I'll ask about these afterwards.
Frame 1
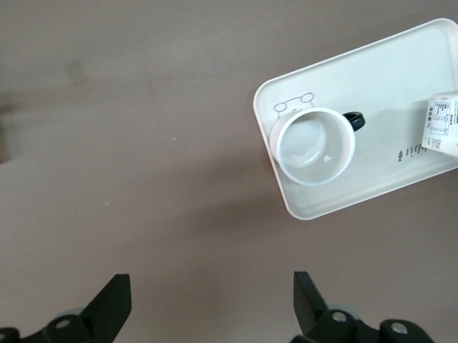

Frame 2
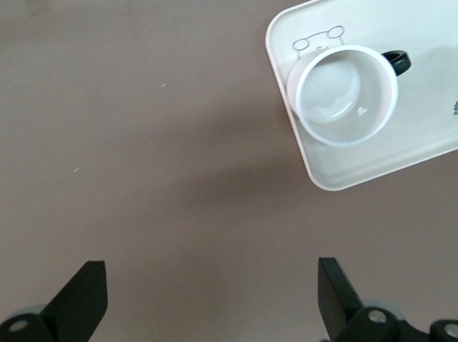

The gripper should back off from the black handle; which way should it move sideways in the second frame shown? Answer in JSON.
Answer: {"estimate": "left"}
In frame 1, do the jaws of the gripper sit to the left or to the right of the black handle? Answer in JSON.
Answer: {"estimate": "left"}
